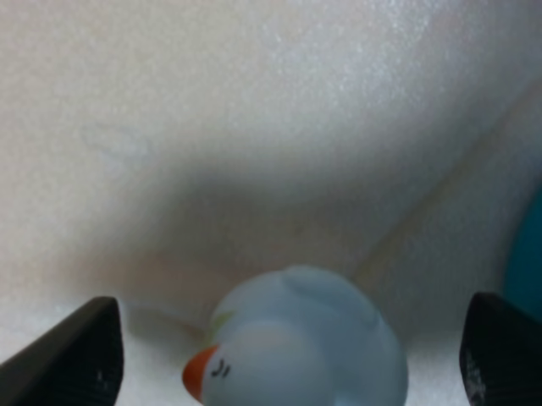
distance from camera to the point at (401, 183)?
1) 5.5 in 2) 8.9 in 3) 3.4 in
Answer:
1
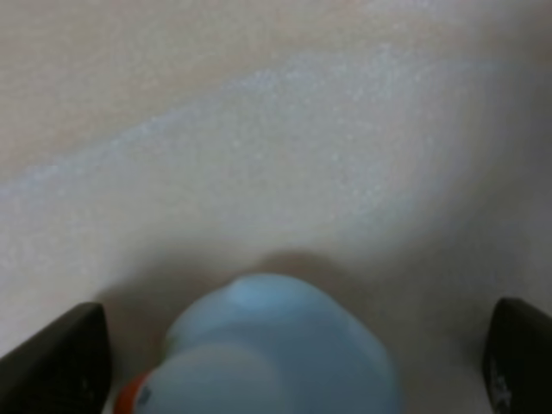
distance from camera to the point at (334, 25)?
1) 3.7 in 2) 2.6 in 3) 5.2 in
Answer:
3
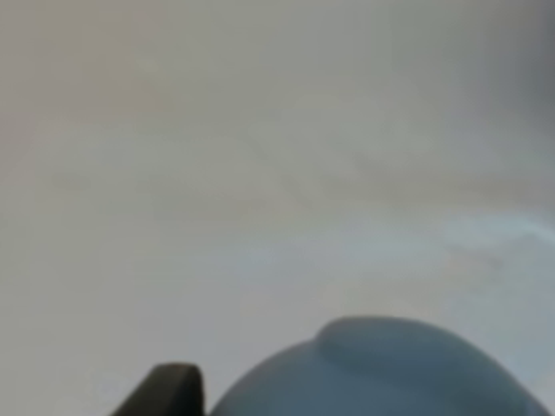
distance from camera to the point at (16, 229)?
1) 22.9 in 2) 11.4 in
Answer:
2
